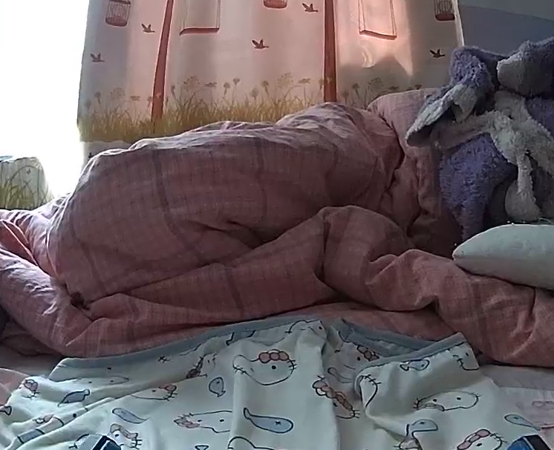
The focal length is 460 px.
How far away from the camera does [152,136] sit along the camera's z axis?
1407 millimetres

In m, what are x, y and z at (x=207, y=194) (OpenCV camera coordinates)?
(-0.071, -0.033, 0.468)

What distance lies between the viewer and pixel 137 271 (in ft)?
1.522

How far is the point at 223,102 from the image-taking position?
135.3cm

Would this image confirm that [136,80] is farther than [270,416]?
Yes

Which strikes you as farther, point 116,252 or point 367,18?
point 367,18

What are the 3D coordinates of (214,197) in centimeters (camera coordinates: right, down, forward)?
(-6.5, -2.9, 47.1)

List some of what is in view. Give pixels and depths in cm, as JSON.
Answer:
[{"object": "heaped pink quilt", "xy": [241, 243], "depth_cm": 49.3}]

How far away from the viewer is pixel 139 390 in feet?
1.145

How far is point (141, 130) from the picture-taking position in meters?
1.400

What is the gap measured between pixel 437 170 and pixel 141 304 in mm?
421

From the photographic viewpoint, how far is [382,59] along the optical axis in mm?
1372

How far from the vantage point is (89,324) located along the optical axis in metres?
0.448

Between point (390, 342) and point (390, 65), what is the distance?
119.8cm

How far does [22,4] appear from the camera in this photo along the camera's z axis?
4.563 ft

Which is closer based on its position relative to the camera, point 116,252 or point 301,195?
point 116,252

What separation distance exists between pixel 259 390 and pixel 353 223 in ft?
0.844

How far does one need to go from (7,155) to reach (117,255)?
131.8cm
